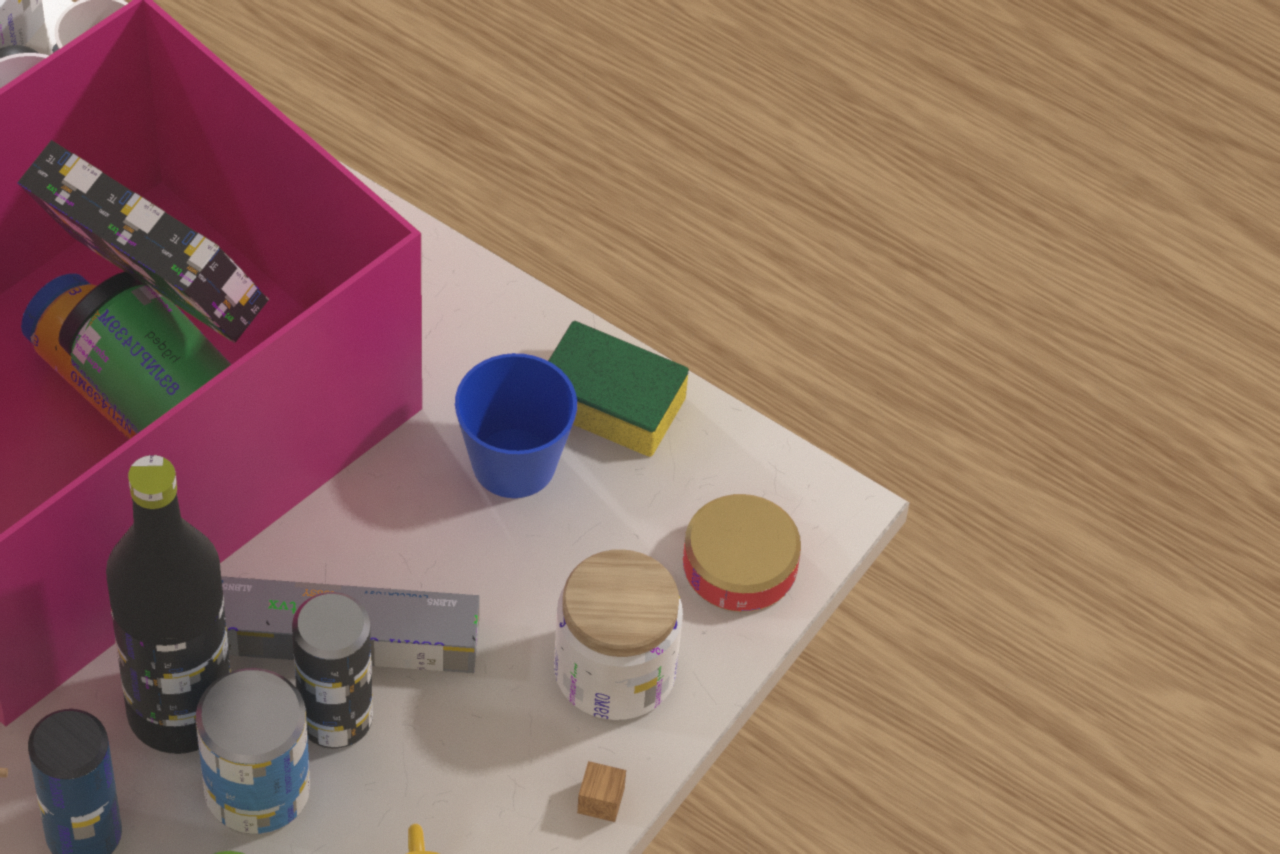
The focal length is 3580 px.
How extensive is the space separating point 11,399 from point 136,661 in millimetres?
337

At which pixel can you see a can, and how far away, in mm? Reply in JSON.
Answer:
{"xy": [334, 668], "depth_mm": 2433}

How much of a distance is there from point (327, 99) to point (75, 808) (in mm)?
1463

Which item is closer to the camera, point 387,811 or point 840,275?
point 387,811

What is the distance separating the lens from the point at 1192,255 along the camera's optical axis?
367.0 centimetres

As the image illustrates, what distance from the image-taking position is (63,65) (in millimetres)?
2602

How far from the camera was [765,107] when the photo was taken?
3753mm

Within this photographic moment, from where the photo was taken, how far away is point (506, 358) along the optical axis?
103.61 inches

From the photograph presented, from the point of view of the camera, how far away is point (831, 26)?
150.39 inches

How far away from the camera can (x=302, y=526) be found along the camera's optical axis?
2.63 meters

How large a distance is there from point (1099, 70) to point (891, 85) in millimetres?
225

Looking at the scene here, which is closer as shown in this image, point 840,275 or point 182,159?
point 182,159

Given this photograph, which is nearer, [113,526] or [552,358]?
[113,526]

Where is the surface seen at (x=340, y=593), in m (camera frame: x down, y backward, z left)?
(0.114, -2.450, 0.205)

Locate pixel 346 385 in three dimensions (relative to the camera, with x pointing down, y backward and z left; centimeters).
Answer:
(-3.0, -258.0, 21.2)

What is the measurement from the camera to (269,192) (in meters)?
2.66

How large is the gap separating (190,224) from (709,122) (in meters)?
1.06

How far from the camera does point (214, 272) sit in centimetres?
245.9

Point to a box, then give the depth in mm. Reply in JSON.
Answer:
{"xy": [143, 241], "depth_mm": 2474}
